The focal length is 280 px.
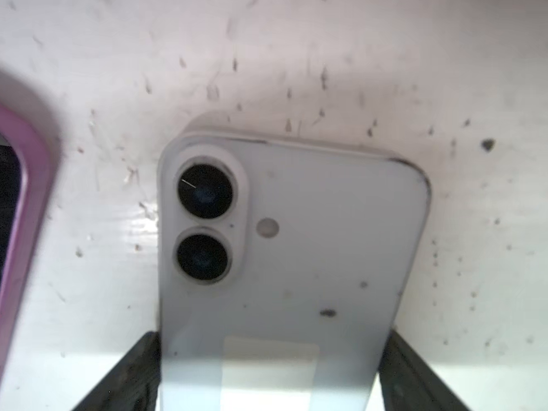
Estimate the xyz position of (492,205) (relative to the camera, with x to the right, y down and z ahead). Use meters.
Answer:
(0.063, 0.000, 0.082)

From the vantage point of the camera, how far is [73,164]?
0.078 meters

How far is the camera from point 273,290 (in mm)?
79

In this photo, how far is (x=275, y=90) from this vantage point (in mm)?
70

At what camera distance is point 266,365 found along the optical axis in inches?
3.53

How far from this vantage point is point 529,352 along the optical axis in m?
0.102

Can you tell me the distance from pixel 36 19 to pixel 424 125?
9.9cm

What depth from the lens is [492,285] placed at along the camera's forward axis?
0.092 meters

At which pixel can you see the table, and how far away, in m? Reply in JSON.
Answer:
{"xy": [477, 68], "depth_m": 0.068}

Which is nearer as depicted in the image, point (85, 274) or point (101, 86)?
point (101, 86)

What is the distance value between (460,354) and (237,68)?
0.116 m

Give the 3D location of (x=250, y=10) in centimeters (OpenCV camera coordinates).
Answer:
(-0.6, -4.3, 6.3)

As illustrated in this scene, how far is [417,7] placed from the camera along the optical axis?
0.206 ft

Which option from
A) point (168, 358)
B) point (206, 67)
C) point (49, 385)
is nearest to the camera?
point (206, 67)

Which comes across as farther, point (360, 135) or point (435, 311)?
point (435, 311)

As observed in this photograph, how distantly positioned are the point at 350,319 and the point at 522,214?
0.057 m

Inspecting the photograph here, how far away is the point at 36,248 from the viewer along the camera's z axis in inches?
3.51

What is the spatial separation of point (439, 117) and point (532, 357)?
0.298 ft
